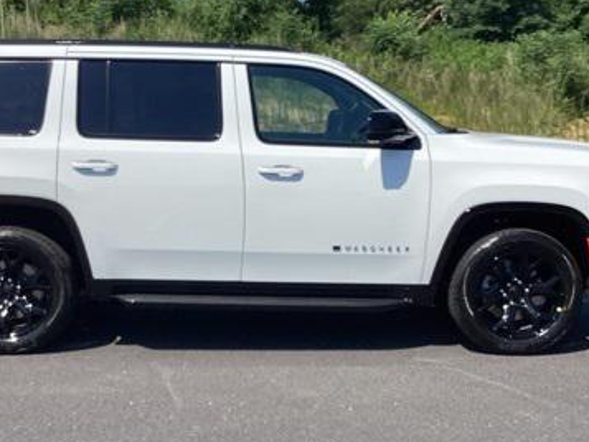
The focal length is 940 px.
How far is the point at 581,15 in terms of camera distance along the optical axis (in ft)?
117

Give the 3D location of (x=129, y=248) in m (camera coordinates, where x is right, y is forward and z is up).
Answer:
(-1.04, 5.85, -0.17)

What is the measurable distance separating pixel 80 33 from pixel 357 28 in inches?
1446

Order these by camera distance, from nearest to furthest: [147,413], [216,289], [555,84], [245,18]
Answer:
[147,413], [216,289], [555,84], [245,18]

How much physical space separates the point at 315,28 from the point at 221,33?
509cm

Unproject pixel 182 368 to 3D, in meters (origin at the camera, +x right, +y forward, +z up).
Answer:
(-0.69, 5.76, -0.91)

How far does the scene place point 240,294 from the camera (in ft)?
19.5

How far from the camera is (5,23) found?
27.4m

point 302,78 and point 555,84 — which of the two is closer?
point 302,78

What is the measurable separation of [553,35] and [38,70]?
2022cm

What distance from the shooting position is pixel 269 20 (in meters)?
28.9

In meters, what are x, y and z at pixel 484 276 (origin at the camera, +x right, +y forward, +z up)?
(1.21, 6.05, -0.35)

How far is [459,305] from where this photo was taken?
602 cm

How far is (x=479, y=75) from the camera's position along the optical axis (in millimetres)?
22266

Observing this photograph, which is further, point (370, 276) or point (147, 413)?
point (370, 276)

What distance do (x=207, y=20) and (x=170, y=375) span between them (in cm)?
2379

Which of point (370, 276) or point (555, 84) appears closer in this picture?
point (370, 276)

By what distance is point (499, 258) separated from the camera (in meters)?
6.05

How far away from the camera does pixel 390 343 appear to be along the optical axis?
21.0 ft

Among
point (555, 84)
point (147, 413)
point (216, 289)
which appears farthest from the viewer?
point (555, 84)

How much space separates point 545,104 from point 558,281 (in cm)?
1531

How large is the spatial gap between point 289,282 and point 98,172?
1384 mm

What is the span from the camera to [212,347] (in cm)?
623
